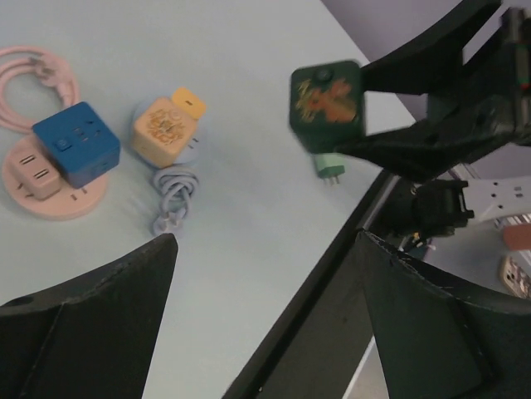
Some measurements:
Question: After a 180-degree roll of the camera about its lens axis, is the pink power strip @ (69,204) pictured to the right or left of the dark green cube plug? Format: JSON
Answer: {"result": "right"}

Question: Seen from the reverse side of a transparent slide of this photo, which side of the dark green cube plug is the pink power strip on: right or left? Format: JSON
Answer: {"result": "right"}

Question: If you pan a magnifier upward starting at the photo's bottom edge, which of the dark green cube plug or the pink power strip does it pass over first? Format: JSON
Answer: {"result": "the pink power strip"}

